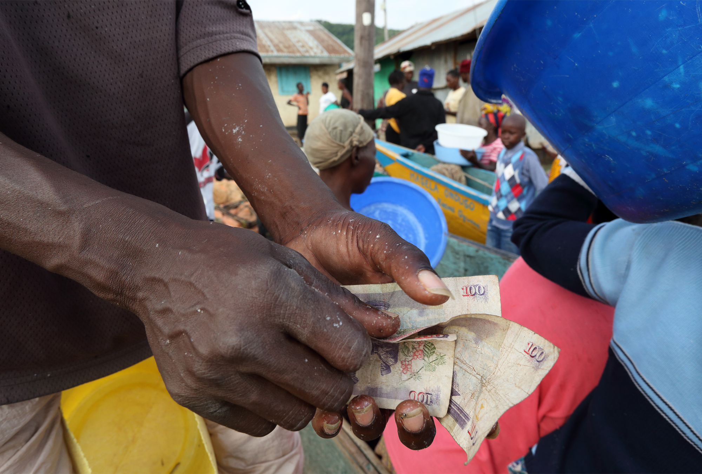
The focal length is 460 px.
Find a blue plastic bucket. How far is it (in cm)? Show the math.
Position in the image: (405, 213)
Edges: (368, 186), (445, 242)
Apparent size = √((445 − 368)² + (242 − 186)²) = 95 px
Real size ≈ 36.0 cm
Distance = focal length × real size ÷ apparent size = 460 × 36.0 ÷ 95 = 174.3 cm
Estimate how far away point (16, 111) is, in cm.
58.5
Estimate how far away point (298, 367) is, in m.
0.497
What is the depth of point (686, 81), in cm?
52.0
